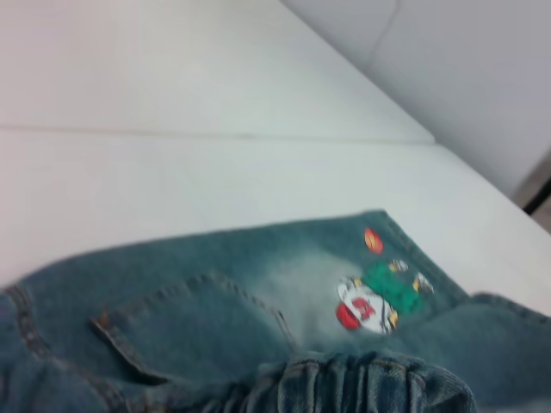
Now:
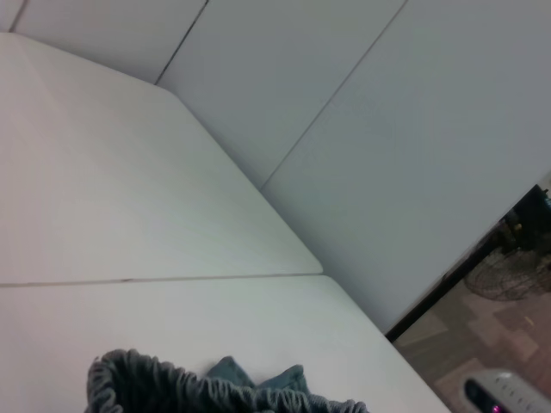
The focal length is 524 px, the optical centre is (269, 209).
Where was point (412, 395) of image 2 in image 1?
[542, 246]
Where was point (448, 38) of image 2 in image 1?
out of view
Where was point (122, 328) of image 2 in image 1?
[254, 172]
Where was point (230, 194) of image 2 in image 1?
[333, 74]
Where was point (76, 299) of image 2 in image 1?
[210, 149]
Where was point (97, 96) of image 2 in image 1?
out of view
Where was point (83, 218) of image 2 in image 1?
[202, 88]
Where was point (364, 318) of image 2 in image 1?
[484, 182]
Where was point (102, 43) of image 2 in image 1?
out of view
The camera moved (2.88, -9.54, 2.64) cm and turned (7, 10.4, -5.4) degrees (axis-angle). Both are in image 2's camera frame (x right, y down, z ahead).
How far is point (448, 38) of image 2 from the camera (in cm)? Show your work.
In image 1: out of view, so can't triangulate
Estimated depth ≈ 90.1 cm
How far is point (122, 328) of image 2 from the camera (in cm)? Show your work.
In image 1: (254, 172)
Lens distortion: small
With the camera's turn undone = (254, 172) rotated by (-7, -10.4, 5.4) degrees = (158, 230)
Disparity in y = 230 − 328 = -98 px
Pixels from centre = 230 − 209 = 21 px
Depth = (focal length × move down − pixels from centre × move ahead) / disparity = (524 × (-9.54) − 21 × 2.64) / (-98) = (-4998.96 − 55.44) / (-98) = -5054.4 / (-98) = 51.6 cm
